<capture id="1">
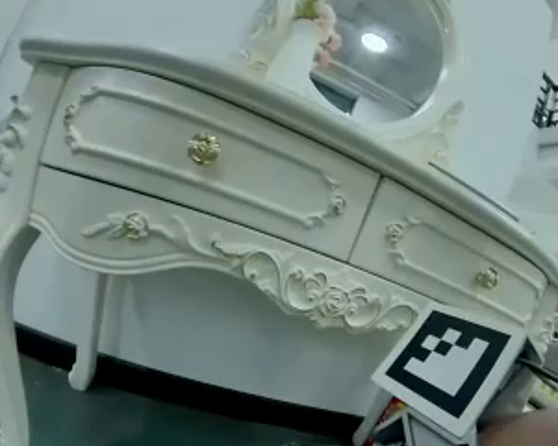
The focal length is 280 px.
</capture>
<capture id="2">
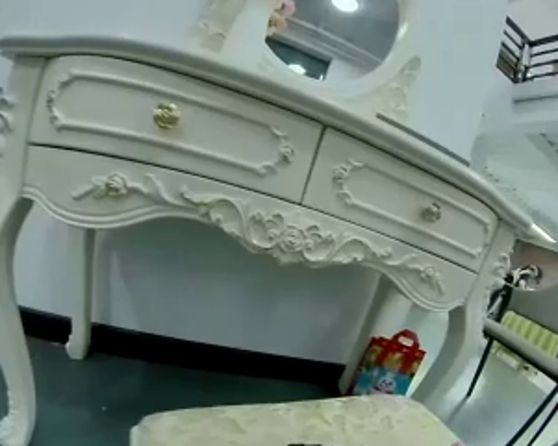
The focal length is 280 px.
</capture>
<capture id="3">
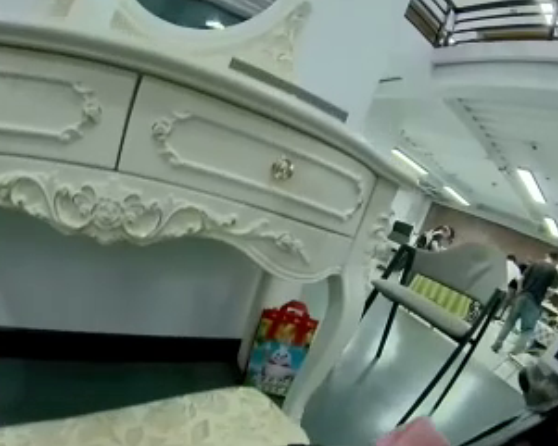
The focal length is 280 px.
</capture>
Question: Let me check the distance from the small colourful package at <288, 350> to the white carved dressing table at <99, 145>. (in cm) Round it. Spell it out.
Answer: seventy-one centimetres

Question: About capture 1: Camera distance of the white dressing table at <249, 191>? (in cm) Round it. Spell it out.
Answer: thirty-two centimetres

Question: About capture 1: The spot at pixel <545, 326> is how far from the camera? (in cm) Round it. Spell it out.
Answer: thirty-seven centimetres

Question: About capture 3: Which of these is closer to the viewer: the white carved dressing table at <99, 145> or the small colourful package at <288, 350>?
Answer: the white carved dressing table

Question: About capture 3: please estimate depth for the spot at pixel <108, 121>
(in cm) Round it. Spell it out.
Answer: thirty-two centimetres

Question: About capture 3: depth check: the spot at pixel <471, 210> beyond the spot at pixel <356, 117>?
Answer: yes

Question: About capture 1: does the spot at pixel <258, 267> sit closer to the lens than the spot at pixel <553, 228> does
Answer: yes

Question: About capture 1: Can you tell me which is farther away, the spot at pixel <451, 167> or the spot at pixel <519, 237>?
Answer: the spot at pixel <451, 167>

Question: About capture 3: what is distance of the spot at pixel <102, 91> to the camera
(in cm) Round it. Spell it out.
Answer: thirty-one centimetres

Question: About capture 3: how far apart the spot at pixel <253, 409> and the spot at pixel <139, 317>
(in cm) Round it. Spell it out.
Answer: sixty-seven centimetres

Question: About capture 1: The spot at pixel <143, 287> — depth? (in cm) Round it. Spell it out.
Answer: seventy-two centimetres

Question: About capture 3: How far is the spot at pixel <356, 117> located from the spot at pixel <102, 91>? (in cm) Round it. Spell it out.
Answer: seventy-seven centimetres

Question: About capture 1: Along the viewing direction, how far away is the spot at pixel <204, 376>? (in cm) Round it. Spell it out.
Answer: seventy-four centimetres

